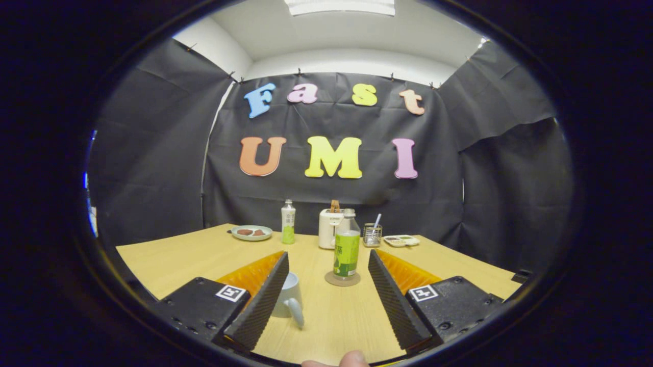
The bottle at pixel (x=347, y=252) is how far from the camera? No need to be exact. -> Roughly 363 mm.
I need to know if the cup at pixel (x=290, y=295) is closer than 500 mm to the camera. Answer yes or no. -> Yes.
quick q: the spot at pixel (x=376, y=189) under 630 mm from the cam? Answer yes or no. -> No.
